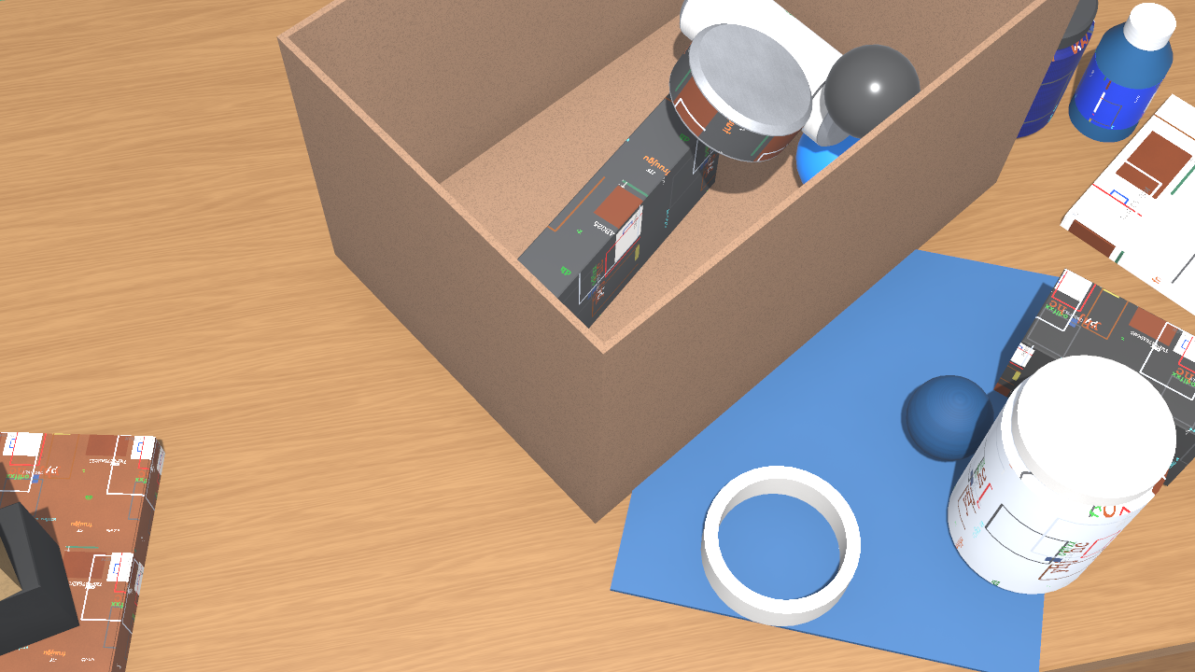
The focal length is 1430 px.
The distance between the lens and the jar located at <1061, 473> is 72.7 centimetres.
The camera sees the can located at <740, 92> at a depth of 84.2 centimetres.
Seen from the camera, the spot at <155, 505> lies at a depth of 87.0 centimetres.
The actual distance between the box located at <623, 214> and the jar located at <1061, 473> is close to 30.2 centimetres.
